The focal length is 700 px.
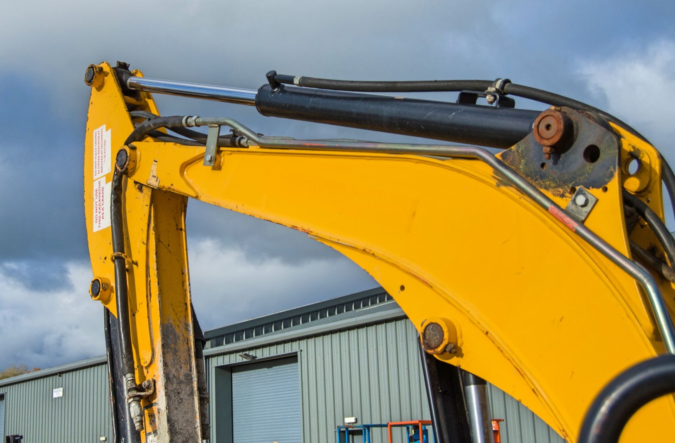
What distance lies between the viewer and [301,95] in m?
3.20

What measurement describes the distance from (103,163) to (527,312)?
9.28 ft

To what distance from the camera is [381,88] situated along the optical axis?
3027 mm

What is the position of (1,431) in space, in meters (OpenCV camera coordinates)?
(-10.82, 6.77, 22.52)

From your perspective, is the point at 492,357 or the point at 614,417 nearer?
the point at 614,417

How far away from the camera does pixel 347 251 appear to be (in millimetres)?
2682

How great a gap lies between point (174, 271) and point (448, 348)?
77.7 inches

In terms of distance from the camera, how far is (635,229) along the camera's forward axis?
212cm

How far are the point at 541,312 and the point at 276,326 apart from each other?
54.0ft

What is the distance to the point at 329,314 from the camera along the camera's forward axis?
57.0 feet

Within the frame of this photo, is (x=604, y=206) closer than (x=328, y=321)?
Yes

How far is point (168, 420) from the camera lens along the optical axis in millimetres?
3477

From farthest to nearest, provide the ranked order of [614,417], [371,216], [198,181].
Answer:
[198,181] > [371,216] > [614,417]

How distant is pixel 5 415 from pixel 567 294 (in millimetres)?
23912

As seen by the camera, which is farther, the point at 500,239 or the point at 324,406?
the point at 324,406

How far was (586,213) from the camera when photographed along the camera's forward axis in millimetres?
1996

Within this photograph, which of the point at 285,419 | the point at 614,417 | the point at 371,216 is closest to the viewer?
the point at 614,417

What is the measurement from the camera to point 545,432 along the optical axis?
370 inches

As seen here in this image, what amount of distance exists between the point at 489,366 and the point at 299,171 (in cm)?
121

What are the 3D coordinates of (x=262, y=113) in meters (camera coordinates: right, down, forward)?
(-0.37, -0.52, 3.39)

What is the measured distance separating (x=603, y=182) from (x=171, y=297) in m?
2.43

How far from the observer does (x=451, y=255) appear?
2.31m

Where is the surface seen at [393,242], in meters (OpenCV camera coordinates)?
(0.20, 0.08, 2.50)
